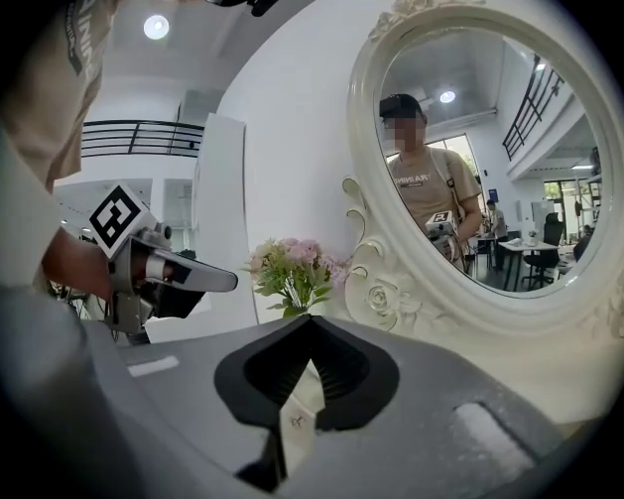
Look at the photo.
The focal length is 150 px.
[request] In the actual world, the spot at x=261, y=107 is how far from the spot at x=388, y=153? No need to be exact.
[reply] 32 in.
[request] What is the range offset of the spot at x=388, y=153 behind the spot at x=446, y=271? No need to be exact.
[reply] 2 in.
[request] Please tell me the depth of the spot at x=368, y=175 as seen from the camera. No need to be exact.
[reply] 9 in.
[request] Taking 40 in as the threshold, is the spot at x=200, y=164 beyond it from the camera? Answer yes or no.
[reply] No.
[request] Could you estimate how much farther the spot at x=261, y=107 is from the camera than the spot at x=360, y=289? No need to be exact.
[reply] 12 in.
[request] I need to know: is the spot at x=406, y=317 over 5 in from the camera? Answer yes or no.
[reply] Yes.
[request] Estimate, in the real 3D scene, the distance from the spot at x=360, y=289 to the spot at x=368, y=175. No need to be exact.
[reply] 8 in.
